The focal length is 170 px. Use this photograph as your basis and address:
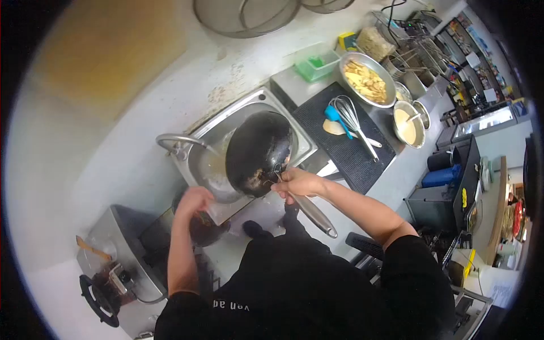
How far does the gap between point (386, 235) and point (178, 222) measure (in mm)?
486

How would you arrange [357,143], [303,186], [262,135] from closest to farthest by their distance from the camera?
[303,186] < [262,135] < [357,143]

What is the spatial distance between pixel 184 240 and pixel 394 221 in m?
0.49

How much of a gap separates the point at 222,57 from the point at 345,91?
53.8 centimetres

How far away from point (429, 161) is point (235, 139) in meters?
2.39

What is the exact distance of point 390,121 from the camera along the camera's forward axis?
664 mm

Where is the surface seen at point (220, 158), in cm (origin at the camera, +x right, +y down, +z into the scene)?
(-22.1, -8.5, 73.8)

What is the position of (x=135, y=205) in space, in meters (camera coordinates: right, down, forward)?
(-0.616, 0.125, 0.605)

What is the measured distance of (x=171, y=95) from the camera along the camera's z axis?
37.6cm

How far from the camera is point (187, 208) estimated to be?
0.41m

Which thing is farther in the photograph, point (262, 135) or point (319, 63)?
point (319, 63)

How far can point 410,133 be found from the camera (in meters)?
0.61

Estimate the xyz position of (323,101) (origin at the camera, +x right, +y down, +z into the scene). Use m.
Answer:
(0.207, -0.302, 0.623)

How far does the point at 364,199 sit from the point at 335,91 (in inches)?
20.35

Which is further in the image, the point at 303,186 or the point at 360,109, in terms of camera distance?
the point at 360,109

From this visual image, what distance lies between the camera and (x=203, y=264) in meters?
1.06

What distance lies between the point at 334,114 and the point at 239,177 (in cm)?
41.1

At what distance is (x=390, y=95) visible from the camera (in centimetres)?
60.4

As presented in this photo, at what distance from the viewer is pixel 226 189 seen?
29.39 inches

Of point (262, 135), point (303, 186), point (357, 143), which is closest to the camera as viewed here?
point (303, 186)

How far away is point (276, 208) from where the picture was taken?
137.5 cm

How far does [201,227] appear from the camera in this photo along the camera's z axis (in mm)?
1044
